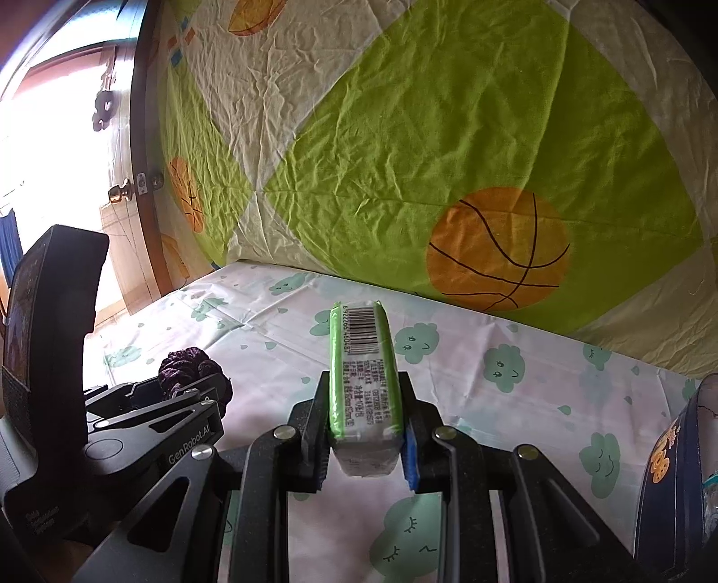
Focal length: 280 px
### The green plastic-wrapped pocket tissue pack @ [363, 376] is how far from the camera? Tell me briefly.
Somewhere near 9.7 centimetres.

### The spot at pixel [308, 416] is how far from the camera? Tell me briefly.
Somewhere near 8.8 centimetres.

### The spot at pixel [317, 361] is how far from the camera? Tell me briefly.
Somewhere near 25.2 centimetres.

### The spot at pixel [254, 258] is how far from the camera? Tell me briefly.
Somewhere near 45.5 centimetres.

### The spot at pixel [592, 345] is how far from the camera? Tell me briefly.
Somewhere near 23.0 centimetres.

